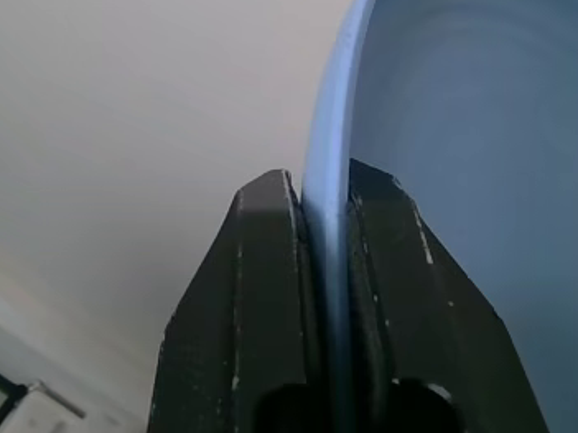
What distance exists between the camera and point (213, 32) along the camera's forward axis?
754 millimetres

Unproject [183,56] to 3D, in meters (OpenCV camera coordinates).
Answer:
(-0.133, -0.201, 0.792)

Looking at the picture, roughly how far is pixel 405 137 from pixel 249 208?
0.07 metres

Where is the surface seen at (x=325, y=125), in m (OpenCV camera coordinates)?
(0.005, -0.012, 0.082)

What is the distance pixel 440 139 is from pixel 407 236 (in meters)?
0.08

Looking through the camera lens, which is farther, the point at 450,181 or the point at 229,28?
the point at 229,28

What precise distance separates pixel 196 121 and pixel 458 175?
29.56 inches

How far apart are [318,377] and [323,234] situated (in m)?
0.02

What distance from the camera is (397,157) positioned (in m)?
0.13

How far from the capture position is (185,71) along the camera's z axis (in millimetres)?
809

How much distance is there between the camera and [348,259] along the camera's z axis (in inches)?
2.87

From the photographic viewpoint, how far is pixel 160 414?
0.06m

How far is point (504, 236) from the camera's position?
0.497 feet

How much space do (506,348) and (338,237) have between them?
0.068ft

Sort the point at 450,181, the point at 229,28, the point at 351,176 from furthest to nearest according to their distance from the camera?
the point at 229,28, the point at 450,181, the point at 351,176

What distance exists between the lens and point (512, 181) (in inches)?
6.16

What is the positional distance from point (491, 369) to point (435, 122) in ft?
0.29

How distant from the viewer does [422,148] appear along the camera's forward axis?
141 millimetres

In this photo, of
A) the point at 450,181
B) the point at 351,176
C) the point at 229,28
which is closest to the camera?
the point at 351,176

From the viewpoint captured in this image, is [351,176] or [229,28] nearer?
[351,176]

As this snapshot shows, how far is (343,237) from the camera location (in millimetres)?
74

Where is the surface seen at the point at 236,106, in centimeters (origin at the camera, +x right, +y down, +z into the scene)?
(-6.9, -14.4, 82.9)
